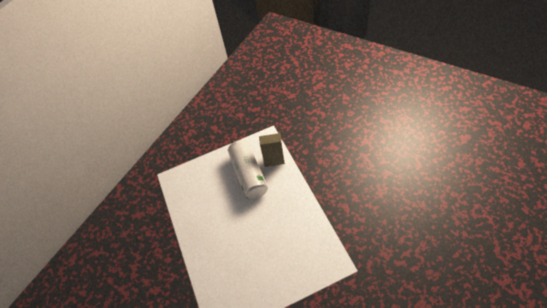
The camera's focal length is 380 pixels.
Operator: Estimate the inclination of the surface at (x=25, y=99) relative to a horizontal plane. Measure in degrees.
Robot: 90°
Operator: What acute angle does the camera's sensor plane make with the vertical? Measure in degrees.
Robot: 56°
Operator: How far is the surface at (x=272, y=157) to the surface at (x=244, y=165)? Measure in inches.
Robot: 2.6 inches
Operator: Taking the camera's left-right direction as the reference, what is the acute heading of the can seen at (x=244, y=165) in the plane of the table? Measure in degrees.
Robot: 69°
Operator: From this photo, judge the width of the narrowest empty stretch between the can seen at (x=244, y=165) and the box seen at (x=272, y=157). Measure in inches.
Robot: 0.6 inches
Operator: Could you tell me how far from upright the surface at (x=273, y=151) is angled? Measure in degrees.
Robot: 0°
